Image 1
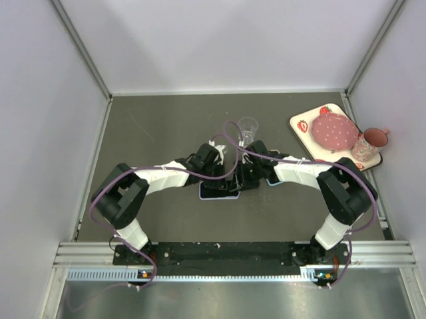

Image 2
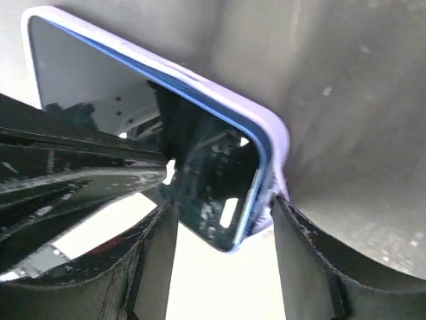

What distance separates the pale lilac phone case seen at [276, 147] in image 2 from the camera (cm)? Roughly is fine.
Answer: 13
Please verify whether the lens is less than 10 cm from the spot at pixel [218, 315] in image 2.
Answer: Nope.
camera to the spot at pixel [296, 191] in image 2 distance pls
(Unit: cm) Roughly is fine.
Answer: 14
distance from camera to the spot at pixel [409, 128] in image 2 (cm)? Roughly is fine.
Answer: 11
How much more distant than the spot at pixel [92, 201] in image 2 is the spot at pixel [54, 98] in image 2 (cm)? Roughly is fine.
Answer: 5
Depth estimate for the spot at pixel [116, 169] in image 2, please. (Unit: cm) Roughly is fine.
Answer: 13
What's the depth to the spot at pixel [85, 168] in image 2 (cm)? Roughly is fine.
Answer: 12
